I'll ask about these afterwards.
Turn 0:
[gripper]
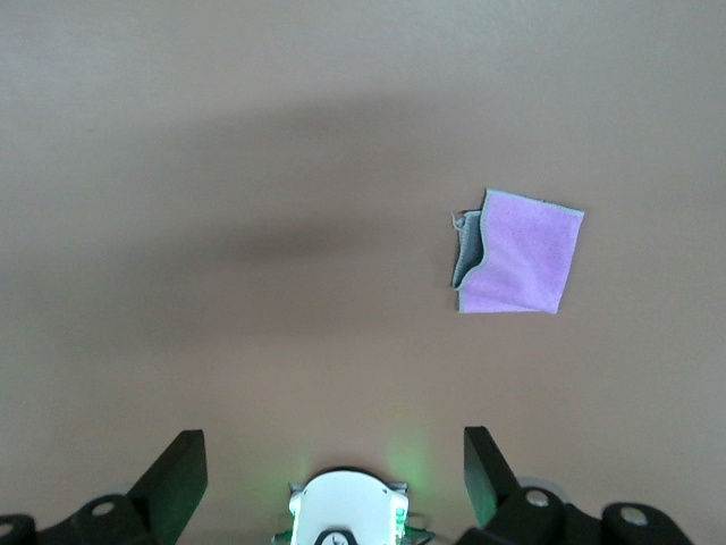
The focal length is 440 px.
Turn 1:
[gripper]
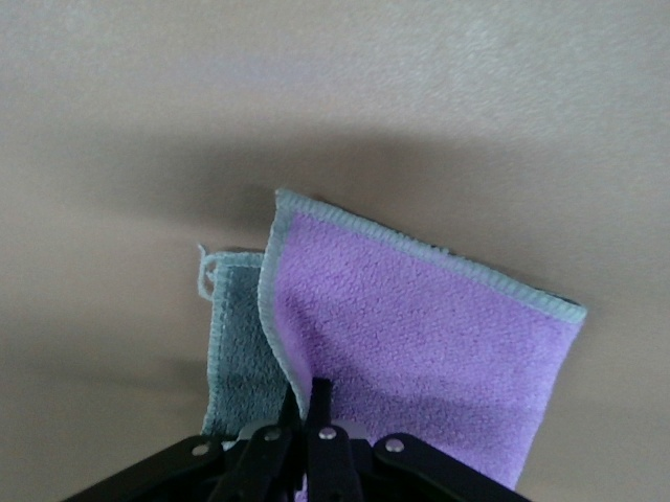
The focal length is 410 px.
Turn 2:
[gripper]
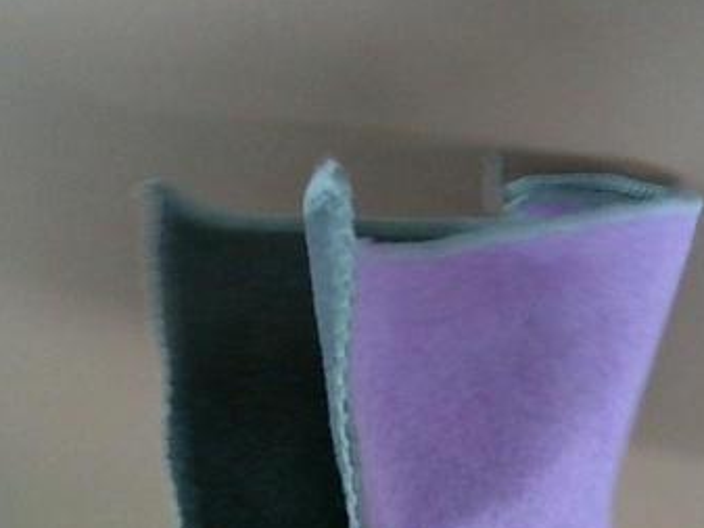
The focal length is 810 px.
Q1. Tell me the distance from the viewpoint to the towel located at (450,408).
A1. 17.4cm

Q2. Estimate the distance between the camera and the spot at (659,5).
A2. 23.2cm

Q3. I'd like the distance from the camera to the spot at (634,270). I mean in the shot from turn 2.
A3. 24.1cm

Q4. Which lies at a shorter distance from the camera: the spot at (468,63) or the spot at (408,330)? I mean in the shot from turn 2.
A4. the spot at (408,330)

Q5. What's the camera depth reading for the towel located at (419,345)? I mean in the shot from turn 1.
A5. 14.0cm

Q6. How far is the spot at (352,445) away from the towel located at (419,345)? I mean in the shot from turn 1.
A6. 4.0cm

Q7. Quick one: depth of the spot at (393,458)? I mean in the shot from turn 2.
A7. 16.3cm

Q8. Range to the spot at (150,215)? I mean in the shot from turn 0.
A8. 49.5cm

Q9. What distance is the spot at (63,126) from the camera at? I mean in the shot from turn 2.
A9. 33.2cm

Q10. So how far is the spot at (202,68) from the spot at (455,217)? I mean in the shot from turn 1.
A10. 9.4cm

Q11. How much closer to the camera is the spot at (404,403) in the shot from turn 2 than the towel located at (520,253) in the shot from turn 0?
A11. 32.5cm

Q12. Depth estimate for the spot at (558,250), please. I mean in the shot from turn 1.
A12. 13.0cm

